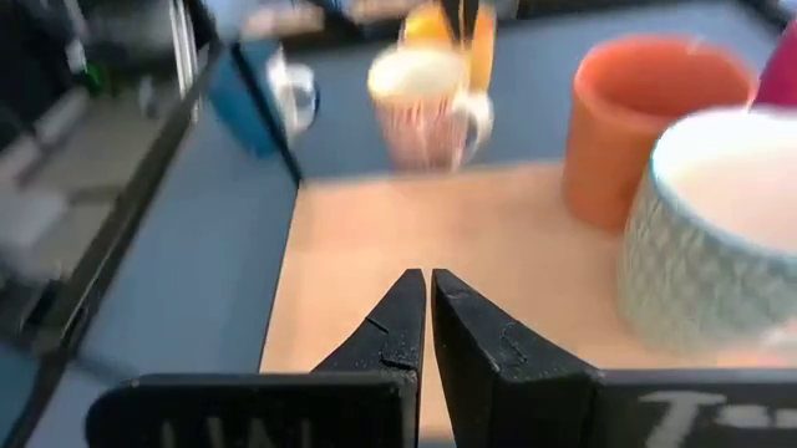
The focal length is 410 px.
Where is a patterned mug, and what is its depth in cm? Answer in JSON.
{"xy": [706, 298], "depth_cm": 16.1}
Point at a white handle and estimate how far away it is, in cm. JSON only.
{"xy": [471, 105], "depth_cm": 30.5}
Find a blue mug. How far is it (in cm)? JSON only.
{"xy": [283, 80], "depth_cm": 39.2}
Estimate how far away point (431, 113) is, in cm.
30.6
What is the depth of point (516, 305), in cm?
25.0
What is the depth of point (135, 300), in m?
0.346
